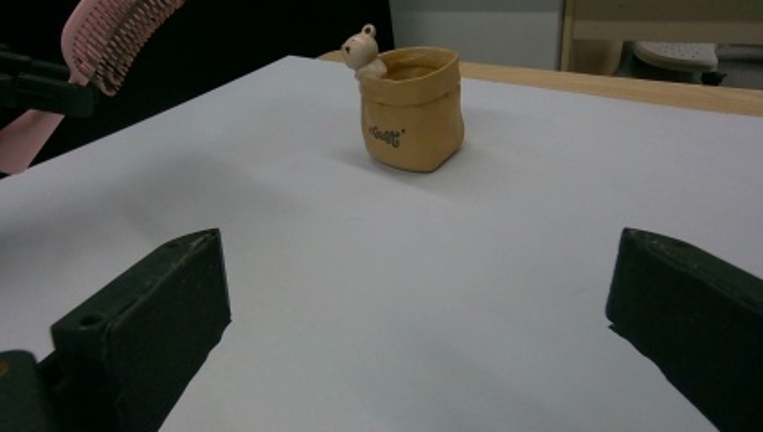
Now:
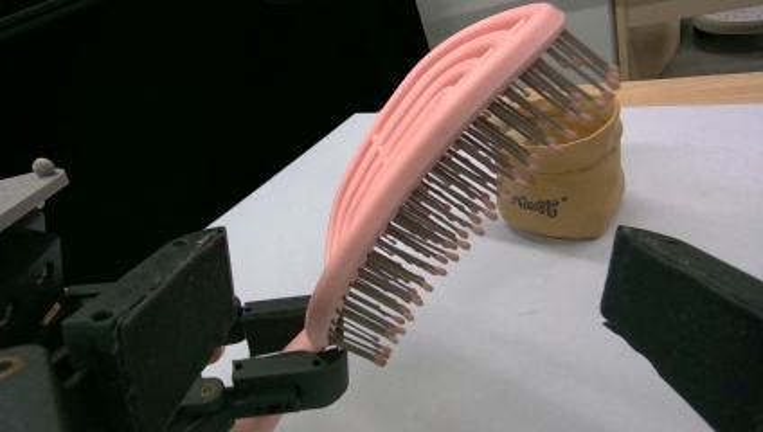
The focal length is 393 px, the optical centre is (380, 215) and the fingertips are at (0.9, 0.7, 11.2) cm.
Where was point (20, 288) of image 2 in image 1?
out of view
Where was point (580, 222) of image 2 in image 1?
[416, 155]
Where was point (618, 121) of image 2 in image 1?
[453, 70]
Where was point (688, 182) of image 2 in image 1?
[513, 141]
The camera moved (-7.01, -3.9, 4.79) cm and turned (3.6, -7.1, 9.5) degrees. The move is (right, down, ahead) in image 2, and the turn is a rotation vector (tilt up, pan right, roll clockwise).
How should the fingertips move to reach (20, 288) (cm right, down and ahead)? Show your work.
Same point in image 1: out of view, so can't triangulate
Depth ~ 12.0 cm
Right of the camera = (x - centre x) * depth / focal length = (20 - 380) * 12.0 / 393 = -11.0 cm
Down from the camera = (y - centre y) * depth / focal length = (288 - 215) * 12.0 / 393 = 2.2 cm
Offset = (right, down, depth) - fingertips = (-11.0, 2.2, 12.0) - (0.9, 0.7, 11.2) = (-11.9, 1.5, 0.8) cm
Between the fingers? no
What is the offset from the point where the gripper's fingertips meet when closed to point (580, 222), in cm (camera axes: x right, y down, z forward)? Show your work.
Same point in image 1: (416, 155)
Lens distortion: small
Without the rotation = (416, 155) rotated by (-3.6, 7.1, -9.5) degrees = (457, 170)
Parallax in x = 457 - 580 = -123 px
Pixels from centre = 457 - 380 = 77 px
Depth = (focal length * move right - pixels from centre * move ahead) / parallax = (393 * (-7.01) - 77 * 4.79) / (-123) = (-2754.93 - 368.83) / (-123) = -3123.76 / (-123) = 25.4 cm
Right of the camera = (x - centre x) * depth / focal length = (580 - 380) * 25.4 / 393 = 12.9 cm
Down from the camera = (y - centre y) * depth / focal length = (222 - 215) * 25.4 / 393 = 0.5 cm
Offset = (right, down, depth) - fingertips = (12.9, 0.5, 25.4) - (0.9, 0.7, 11.2) = (12.0, -0.2, 14.2) cm
Between the fingers? no
